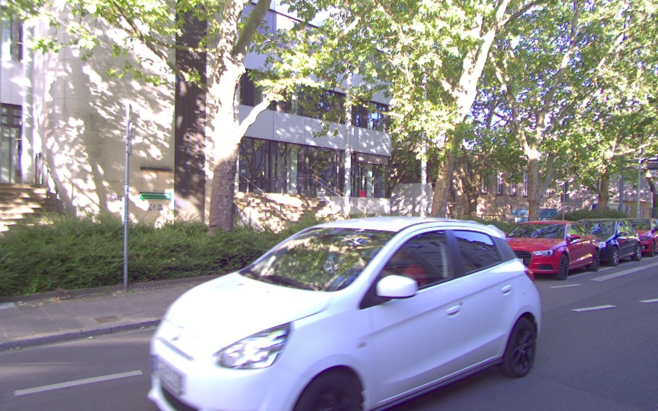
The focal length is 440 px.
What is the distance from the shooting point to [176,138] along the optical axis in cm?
1679

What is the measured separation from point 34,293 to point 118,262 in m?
1.42

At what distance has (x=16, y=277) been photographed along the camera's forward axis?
22.3 ft

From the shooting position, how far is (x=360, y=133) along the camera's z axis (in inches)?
1237

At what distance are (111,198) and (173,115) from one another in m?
3.90

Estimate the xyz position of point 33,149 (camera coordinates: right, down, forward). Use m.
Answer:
(-10.01, -1.82, 14.18)

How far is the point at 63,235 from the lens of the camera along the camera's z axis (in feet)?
24.0

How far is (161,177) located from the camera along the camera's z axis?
16.3 metres

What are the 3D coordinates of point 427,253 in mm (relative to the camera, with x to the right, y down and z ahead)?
(891, 418, 4135)

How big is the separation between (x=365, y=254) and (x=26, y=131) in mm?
14174

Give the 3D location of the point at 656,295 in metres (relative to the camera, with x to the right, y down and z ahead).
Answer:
(6.03, 1.61, 8.73)

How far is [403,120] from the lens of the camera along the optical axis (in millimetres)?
15797

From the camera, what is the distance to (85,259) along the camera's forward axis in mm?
7576

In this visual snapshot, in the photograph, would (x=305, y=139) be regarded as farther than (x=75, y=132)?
Yes

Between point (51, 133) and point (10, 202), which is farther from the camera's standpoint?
point (51, 133)

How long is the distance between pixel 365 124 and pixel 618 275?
22.4 meters

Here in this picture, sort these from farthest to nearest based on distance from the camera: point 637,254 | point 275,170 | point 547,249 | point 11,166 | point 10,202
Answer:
point 275,170 > point 11,166 > point 637,254 > point 10,202 > point 547,249

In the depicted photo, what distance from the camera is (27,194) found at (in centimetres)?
1330

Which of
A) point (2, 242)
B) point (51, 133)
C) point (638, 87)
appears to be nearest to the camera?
point (2, 242)

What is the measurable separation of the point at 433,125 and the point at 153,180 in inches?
399

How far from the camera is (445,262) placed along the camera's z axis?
4.12 meters

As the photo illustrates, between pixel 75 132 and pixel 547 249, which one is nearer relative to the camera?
pixel 547 249

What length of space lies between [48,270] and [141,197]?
8998 mm
